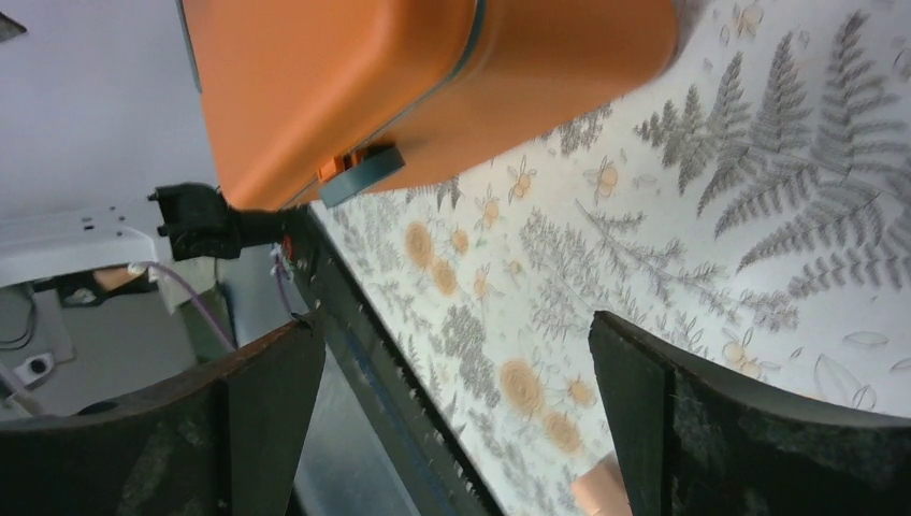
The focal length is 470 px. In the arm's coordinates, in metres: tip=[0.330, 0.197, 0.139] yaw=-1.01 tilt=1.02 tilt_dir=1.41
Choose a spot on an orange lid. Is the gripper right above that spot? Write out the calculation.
Orange lid: pixel (314, 67)
Spot straight below the gripper: (668, 251)
Offset right in the picture ≈ -0.049 m
Offset up in the picture ≈ 0.079 m
Picture right, in the arm's axes = (cos(yaw), sin(yaw)) = (cos(-1.01), sin(-1.01)) = (0.532, -0.847)
Picture up, in the arm's axes = (-sin(yaw), cos(yaw)) = (0.847, 0.532)
Move = offset right × picture right + offset up × picture up = -0.049 × (0.532, -0.847) + 0.079 × (0.847, 0.532) = (0.041, 0.084) m
New position = tip + move = (0.330, 0.197) + (0.041, 0.084) = (0.371, 0.281) m
Length of the move = √(0.041² + 0.084²) = 0.093 m
Lined up (within 0.02 m)? 0.093 ≥ 0.02, so no
